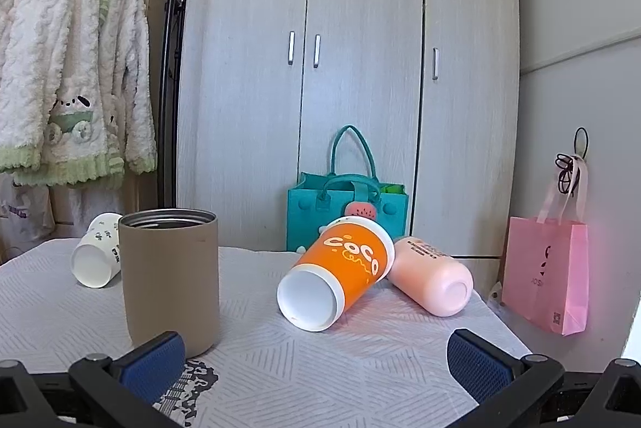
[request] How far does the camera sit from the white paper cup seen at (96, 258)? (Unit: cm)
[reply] 39.5
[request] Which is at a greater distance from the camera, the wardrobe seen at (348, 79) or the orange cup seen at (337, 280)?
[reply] wardrobe
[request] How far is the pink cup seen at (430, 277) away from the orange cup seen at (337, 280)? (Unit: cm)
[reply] 10.5
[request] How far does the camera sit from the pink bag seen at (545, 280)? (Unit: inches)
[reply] 35.9
